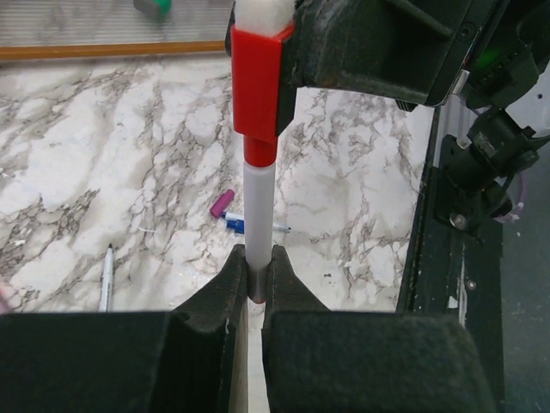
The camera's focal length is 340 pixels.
> How far back from the lens is pixel column 320, row 125?
(A) 1129 mm
(B) 537 mm
(B) 537 mm
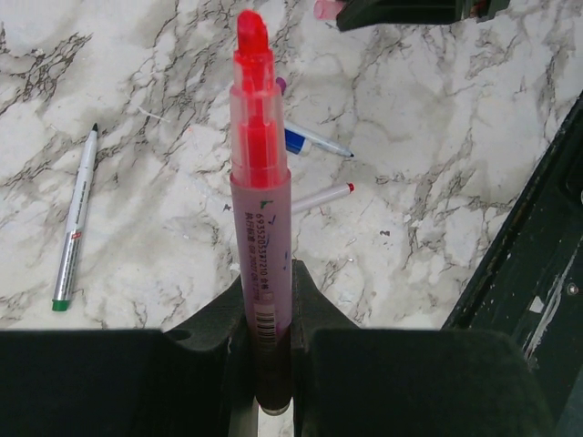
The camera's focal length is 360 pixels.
> How far back from the lens is pixel column 449, row 61?
(A) 163 mm
(B) 764 mm
(C) 353 mm
(D) 76 mm
(C) 353 mm
